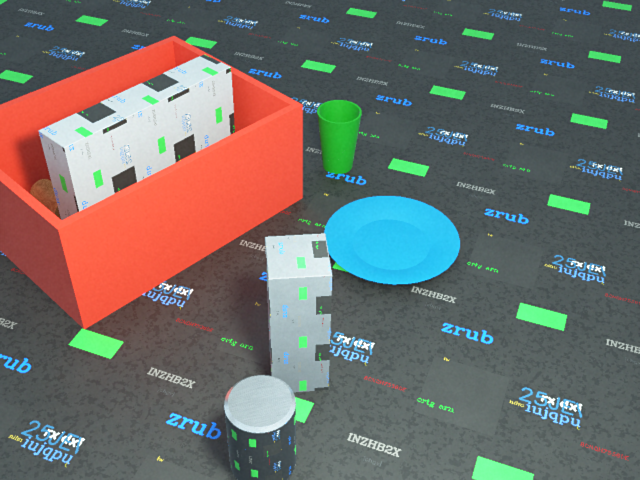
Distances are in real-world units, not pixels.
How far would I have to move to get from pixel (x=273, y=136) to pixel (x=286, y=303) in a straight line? 0.347 metres
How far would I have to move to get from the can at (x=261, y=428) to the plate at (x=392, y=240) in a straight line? 0.457 metres
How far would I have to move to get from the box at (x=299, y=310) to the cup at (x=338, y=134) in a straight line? 0.449 metres
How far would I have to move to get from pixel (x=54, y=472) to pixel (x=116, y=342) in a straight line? 0.194 metres
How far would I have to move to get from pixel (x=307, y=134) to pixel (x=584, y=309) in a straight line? 0.568 metres
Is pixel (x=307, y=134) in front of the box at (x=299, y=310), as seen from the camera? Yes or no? No
